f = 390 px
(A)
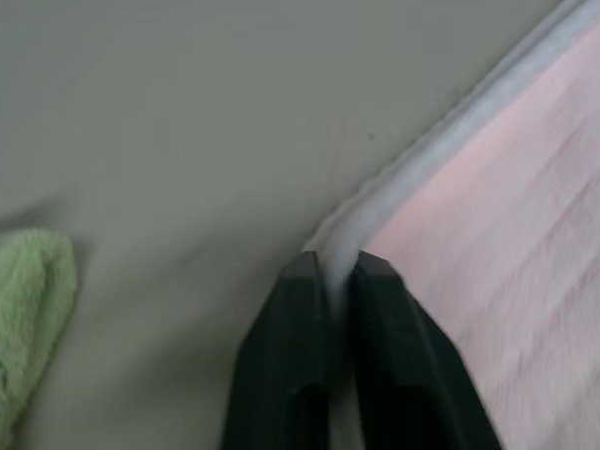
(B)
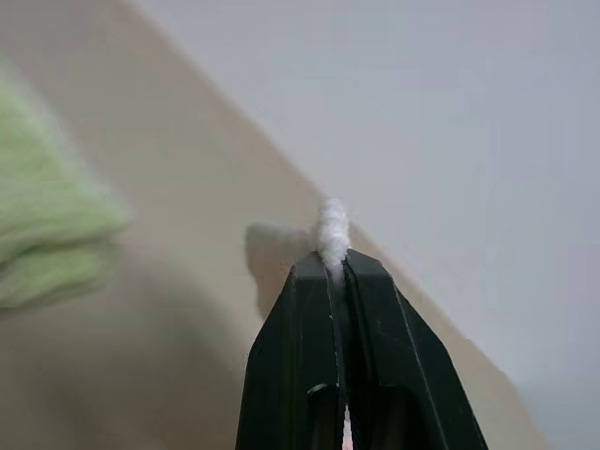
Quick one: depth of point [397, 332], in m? Roughly 0.066 meters
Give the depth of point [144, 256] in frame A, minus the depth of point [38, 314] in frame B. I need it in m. -0.046 meters
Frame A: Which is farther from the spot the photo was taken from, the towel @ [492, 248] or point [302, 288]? The towel @ [492, 248]
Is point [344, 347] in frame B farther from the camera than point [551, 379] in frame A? No
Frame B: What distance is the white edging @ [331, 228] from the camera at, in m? Roughly 0.093 meters
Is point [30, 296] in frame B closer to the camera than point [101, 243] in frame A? No
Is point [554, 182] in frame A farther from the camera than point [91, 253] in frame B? No
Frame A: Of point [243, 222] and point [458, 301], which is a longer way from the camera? Point [243, 222]
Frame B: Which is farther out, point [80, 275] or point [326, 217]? Point [80, 275]
